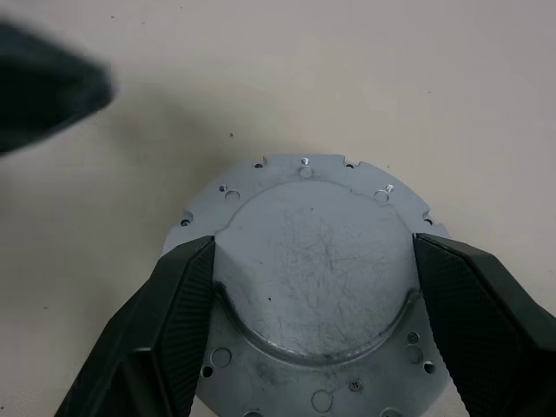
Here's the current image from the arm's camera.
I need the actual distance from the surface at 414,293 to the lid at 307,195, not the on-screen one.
3.9 cm

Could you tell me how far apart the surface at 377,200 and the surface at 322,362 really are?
5.1 cm

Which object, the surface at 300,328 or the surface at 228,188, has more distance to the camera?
The surface at 228,188

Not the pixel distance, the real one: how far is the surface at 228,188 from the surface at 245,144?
6.1 cm

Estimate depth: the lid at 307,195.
10.2 cm

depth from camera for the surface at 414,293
8.9 cm

